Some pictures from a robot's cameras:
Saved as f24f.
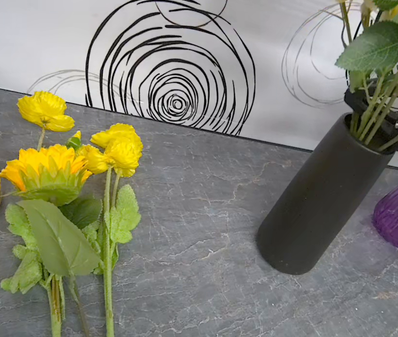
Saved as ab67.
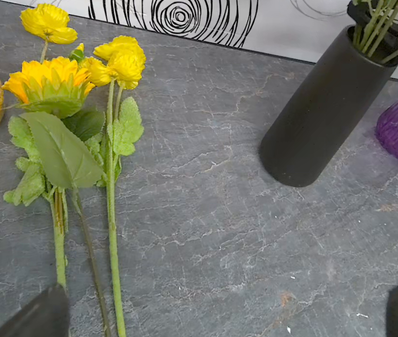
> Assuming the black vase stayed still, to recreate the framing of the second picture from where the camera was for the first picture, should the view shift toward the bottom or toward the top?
toward the bottom
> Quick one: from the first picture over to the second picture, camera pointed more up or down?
down
